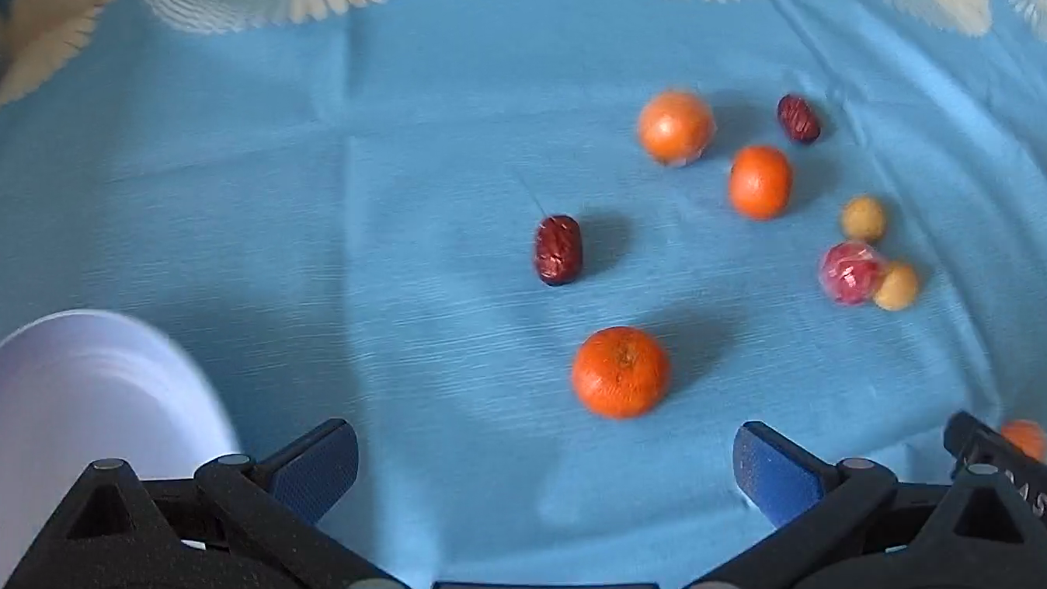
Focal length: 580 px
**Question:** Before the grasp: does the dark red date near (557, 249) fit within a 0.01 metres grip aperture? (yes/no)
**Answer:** No.

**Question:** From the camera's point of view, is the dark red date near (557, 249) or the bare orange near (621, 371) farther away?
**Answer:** The dark red date.

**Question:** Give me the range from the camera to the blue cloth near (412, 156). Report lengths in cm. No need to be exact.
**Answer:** 28 centimetres.

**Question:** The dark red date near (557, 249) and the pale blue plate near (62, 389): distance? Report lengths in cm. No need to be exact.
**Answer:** 24 centimetres.

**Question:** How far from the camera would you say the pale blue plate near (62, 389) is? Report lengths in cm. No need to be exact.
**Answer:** 19 centimetres.

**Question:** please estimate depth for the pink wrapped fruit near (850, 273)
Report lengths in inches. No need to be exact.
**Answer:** 10 inches.

